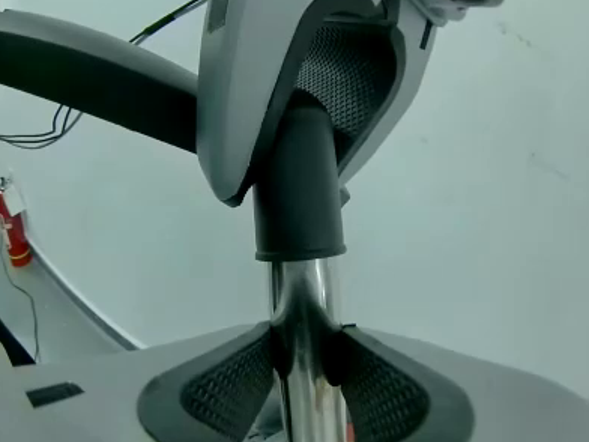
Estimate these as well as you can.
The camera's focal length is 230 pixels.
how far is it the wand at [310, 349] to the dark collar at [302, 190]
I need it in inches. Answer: 2.6in.
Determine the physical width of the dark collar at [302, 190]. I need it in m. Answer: 0.040m.
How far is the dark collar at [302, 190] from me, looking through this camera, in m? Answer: 0.105m.
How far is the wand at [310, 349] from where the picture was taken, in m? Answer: 0.075m.
